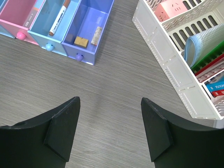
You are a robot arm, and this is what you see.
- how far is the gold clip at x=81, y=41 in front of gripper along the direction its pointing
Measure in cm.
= 23.2
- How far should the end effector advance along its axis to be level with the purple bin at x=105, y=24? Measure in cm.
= 22.5
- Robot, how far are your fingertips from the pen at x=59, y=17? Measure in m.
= 0.330
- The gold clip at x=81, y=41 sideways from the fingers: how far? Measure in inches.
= left 3.1
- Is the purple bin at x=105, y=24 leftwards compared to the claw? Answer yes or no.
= yes
